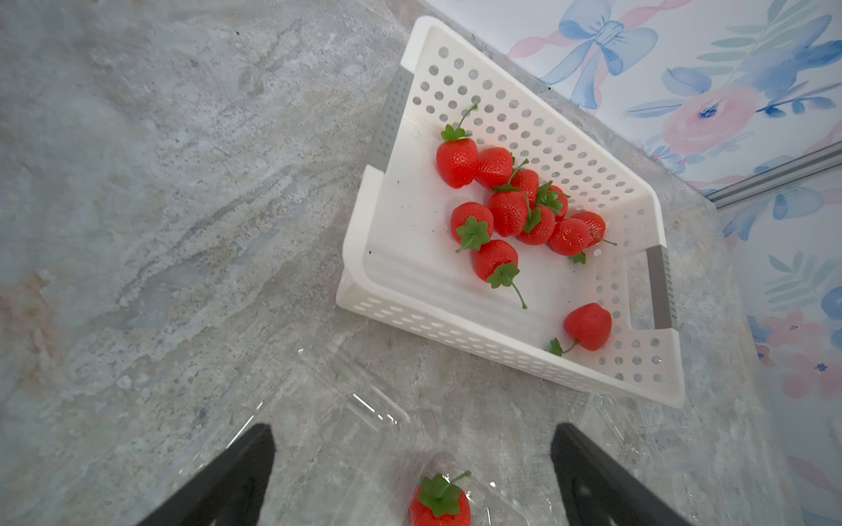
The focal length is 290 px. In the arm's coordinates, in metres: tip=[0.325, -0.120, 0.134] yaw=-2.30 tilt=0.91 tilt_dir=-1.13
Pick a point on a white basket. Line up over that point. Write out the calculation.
White basket: pixel (410, 281)
Where the gripper would land: (333, 407)
Gap right in the image ≈ 0.055 m
Gap up in the image ≈ 0.088 m
Image right, in the arm's axes = (cos(yaw), sin(yaw)) = (cos(-2.30), sin(-2.30)) = (-0.666, -0.746)
Image up, in the arm's axes = (-sin(yaw), cos(yaw)) = (0.746, -0.666)
Move = gap right × image right + gap up × image up = 0.055 × (-0.666, -0.746) + 0.088 × (0.746, -0.666) = (0.029, -0.100) m
Goal = tip + move = (0.325, -0.120) + (0.029, -0.100) = (0.354, -0.220) m
Distance to move = √(0.029² + (-0.100)²) = 0.104 m
Lined up before the move (within 0.02 m)? 0.104 ≥ 0.02, so no
